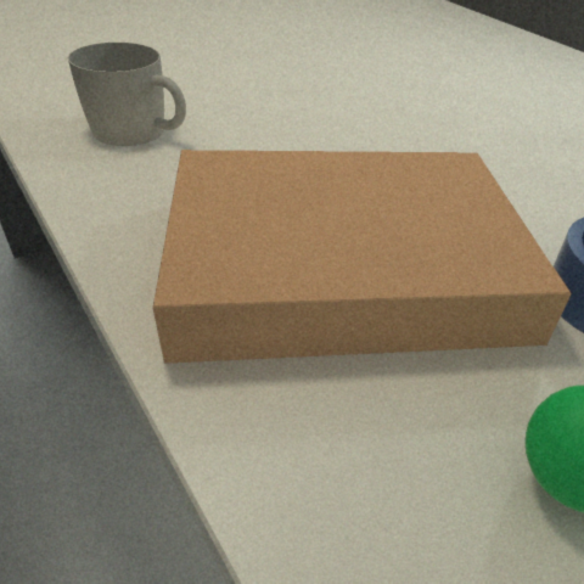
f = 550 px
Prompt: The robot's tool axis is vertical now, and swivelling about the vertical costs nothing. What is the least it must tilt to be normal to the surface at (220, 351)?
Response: 90°

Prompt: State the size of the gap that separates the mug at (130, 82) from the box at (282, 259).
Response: 97mm

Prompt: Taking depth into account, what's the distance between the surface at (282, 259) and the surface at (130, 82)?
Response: 276mm

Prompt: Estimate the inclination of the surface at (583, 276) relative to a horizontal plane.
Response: 90°

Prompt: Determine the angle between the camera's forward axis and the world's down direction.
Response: 49°

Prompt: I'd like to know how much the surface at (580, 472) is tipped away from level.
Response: 65°

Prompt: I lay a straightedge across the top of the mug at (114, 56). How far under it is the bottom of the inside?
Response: 70mm

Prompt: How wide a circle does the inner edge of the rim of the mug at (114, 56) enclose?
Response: 79mm

